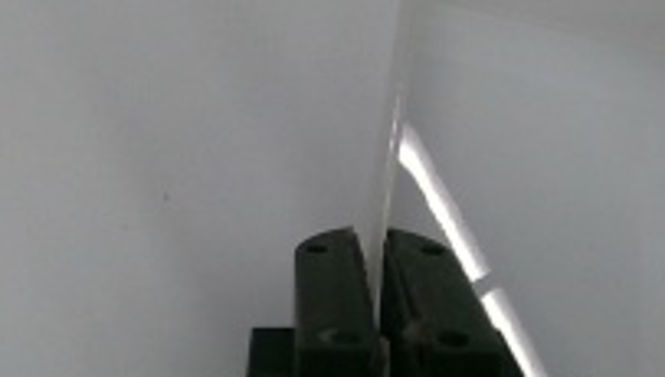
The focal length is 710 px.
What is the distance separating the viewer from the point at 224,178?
124mm

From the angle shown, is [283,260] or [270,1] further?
[270,1]

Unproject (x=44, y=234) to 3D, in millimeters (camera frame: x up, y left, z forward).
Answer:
(-8, 48, 115)

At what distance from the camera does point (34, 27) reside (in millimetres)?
130

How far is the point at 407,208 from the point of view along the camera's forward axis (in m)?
0.113

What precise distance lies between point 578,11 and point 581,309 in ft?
0.180

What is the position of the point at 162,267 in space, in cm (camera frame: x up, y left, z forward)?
(-1.3, 2.8, 11.6)

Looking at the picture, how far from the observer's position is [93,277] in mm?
114

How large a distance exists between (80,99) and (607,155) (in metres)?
0.089

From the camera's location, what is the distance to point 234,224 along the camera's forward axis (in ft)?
0.398

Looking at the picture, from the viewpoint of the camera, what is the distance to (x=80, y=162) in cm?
12.1

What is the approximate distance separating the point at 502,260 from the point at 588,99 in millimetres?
32

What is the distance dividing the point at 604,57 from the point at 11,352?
0.108 meters

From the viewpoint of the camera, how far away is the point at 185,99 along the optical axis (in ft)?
0.424

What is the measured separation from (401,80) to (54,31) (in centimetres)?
6.4

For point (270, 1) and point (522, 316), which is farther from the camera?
point (270, 1)

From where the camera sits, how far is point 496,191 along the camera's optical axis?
111 mm

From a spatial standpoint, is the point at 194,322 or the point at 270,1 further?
the point at 270,1

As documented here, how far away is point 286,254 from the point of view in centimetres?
12.1

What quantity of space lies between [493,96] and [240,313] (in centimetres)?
5.4

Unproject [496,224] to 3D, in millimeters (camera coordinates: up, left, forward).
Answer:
(-6, -25, 109)
